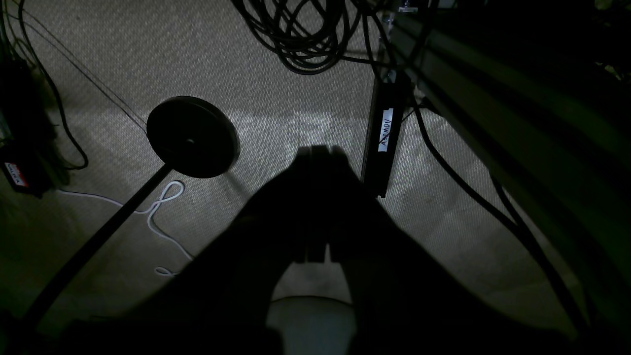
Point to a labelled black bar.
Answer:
[385,133]

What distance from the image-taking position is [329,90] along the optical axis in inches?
10.56

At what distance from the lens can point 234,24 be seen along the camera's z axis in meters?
0.245
